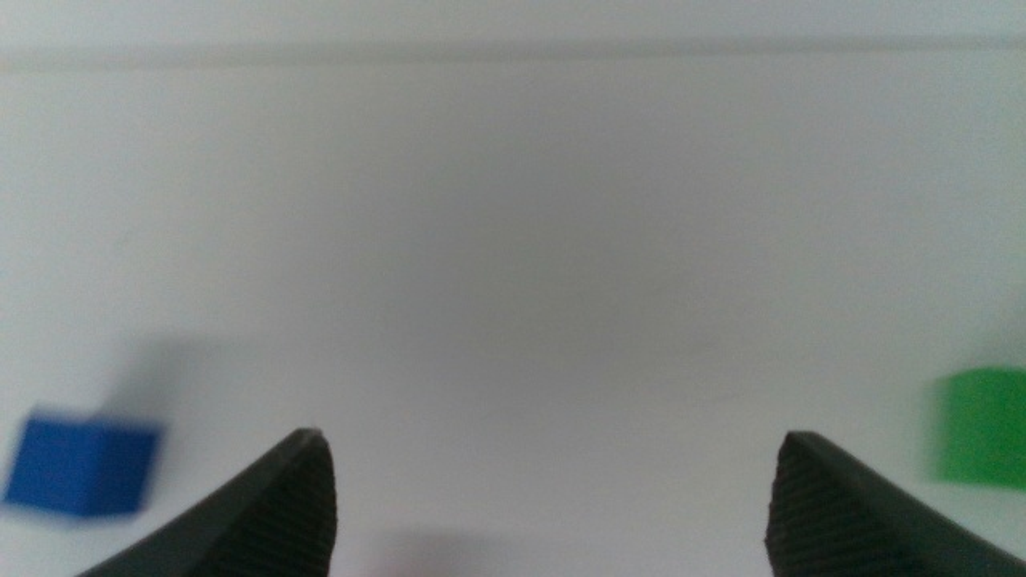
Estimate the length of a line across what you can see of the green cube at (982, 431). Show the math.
True size ≈ 5.4 cm
Opposite edges: (982, 369), (982, 483)
Size in pixels = 483 − 369 = 114 px
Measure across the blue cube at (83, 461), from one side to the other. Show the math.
True size ≈ 5.0 cm
Opposite edges: (72, 515), (92, 418)
Size in pixels = √((92 − 72)² + (515 − 418)²) = 99 px
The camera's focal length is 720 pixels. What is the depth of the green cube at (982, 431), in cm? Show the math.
Distance from the camera = focal length × true size / size in pixels = 720 × 5.4 / 114 = 34.1 cm
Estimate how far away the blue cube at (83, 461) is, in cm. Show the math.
Distance from the camera = focal length × true size / size in pixels = 720 × 5.0 / 99 = 36.4 cm
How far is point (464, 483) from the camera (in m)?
0.399
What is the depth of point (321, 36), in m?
0.465
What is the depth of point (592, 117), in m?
0.430
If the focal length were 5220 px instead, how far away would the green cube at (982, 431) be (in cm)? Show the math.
Distance from the camera = focal length × true size / size in pixels = 5220 × 5.4 / 114 = 247.3 cm
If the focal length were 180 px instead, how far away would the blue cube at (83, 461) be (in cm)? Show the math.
Distance from the camera = focal length × true size / size in pixels = 180 × 5.0 / 99 = 9.1 cm
